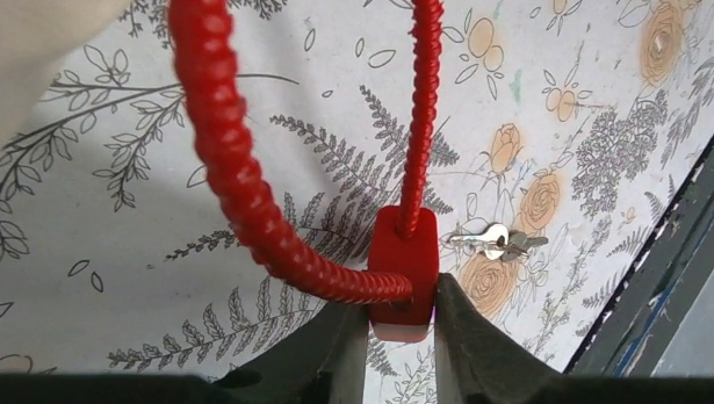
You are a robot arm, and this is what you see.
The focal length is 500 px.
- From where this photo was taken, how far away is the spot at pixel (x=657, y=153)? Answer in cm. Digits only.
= 26.2
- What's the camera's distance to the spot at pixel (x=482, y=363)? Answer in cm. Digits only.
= 7.7
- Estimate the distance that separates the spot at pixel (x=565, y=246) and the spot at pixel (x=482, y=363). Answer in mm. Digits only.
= 178
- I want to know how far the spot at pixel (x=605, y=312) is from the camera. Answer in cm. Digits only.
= 28.6
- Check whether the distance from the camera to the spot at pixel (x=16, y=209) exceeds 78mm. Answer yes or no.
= Yes
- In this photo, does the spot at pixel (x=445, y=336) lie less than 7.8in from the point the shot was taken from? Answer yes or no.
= Yes
